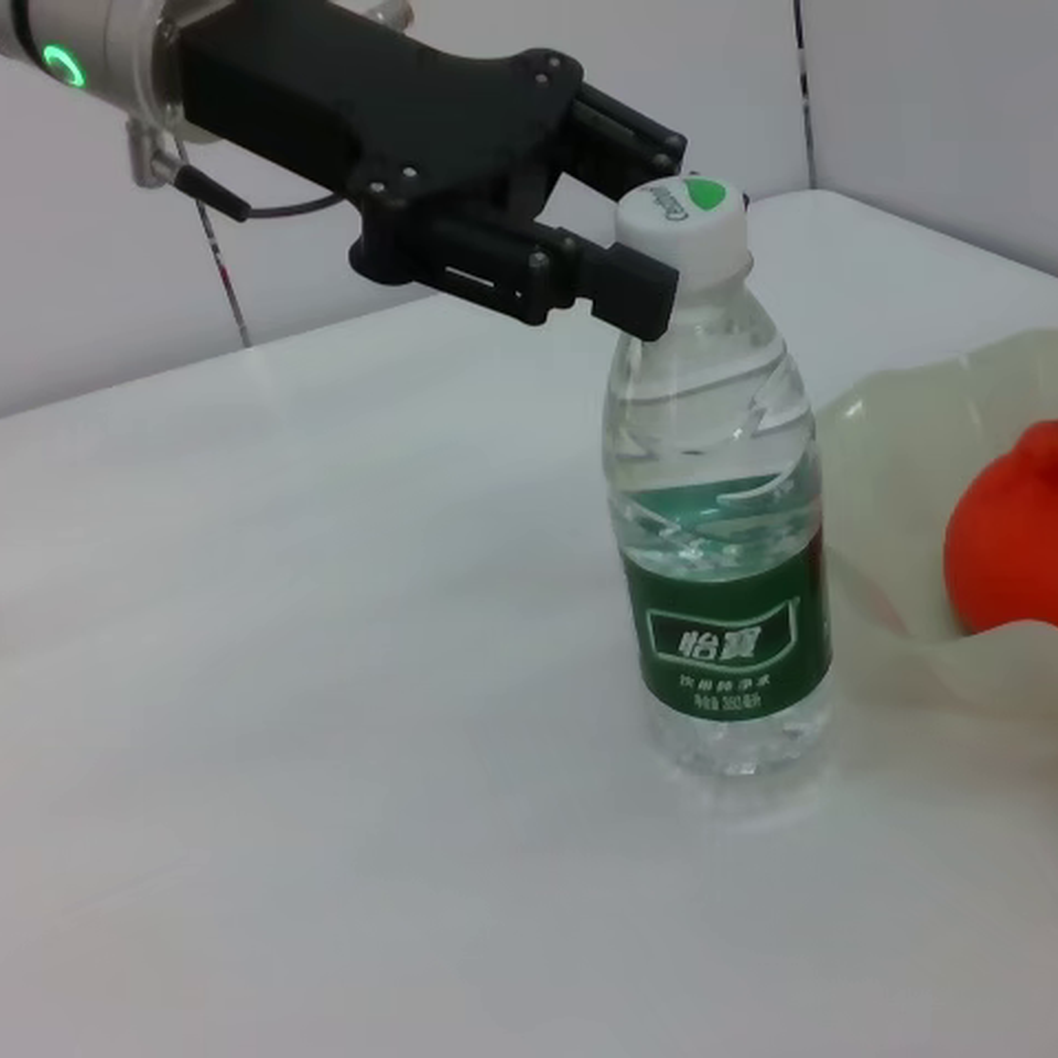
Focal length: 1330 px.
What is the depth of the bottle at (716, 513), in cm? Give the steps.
Physical size ≈ 18.0 cm
Endpoints: (679, 180), (745, 774)
Apparent size = √((745 − 679)² + (774 − 180)²) = 598 px
Depth = focal length × physical size / apparent size = 1330 × 18.0 / 598 = 40.0 cm
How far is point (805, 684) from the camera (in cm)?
40.7
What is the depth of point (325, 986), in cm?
37.4
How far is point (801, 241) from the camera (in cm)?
84.5
